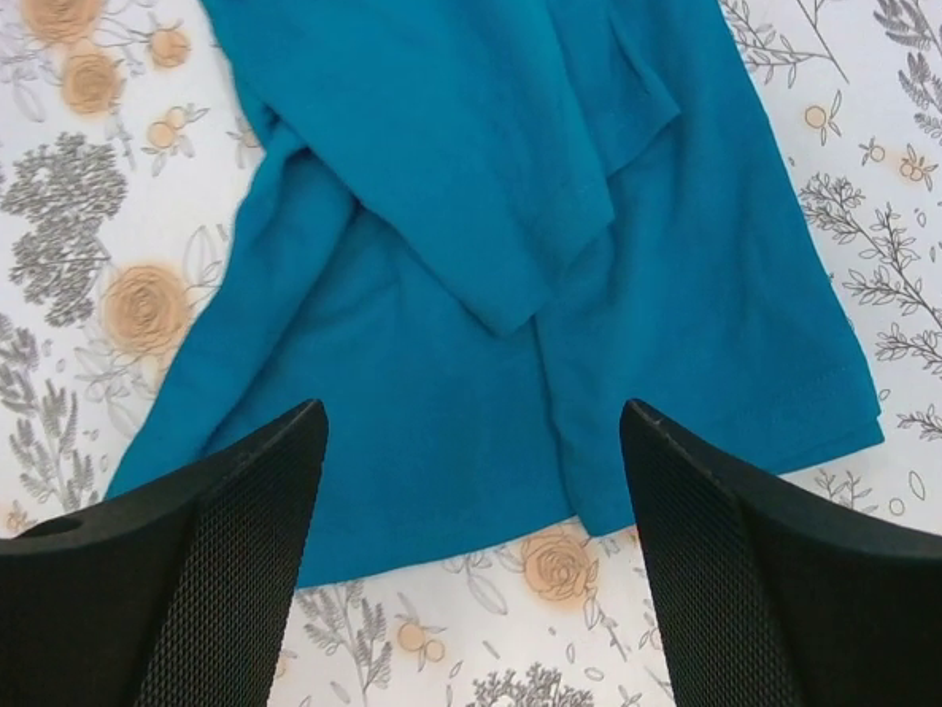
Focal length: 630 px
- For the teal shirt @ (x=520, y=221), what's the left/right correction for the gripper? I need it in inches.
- Right: 0.7 in.
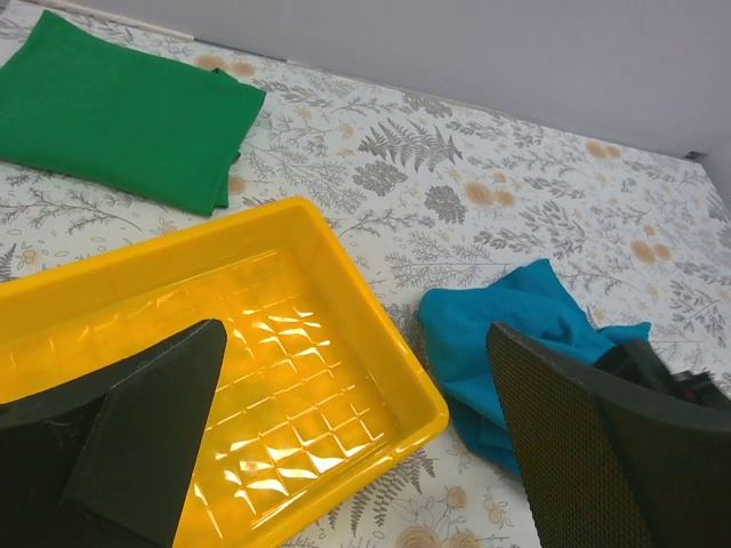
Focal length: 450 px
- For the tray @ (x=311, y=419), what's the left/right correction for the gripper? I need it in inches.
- Left: 1.5 in.
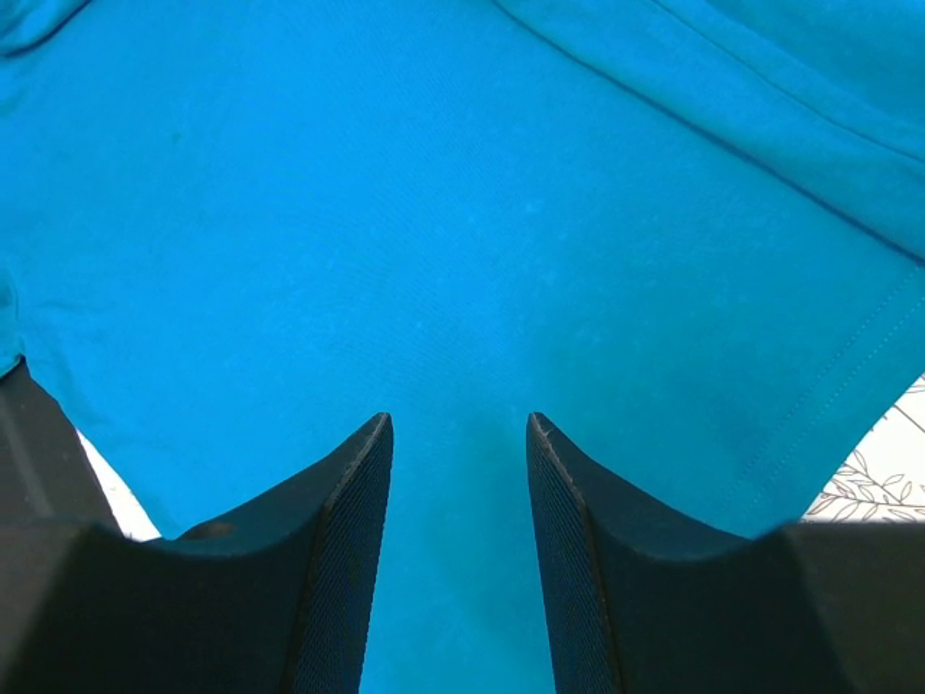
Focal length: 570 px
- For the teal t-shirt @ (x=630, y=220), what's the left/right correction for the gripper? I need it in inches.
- Right: 2.4 in.
